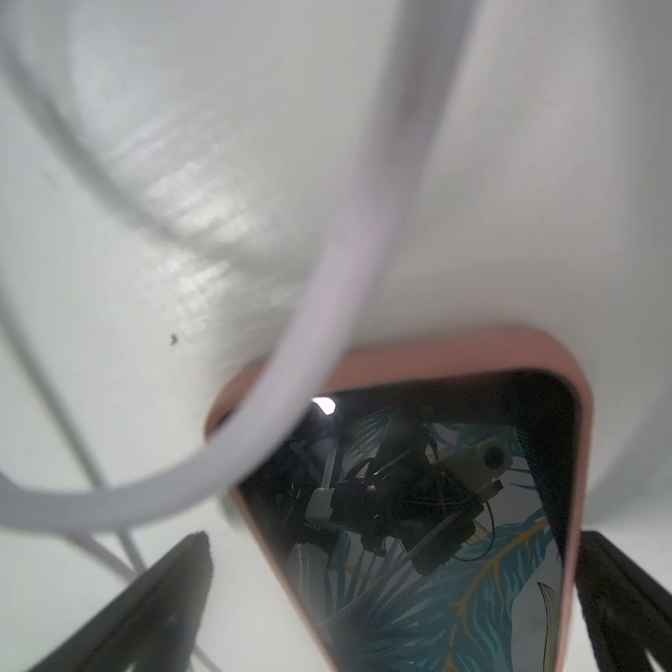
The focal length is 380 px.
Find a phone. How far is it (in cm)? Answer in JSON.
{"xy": [411, 509], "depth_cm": 8.1}
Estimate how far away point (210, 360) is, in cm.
7.9
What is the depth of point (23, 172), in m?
0.060
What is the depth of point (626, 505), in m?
0.099
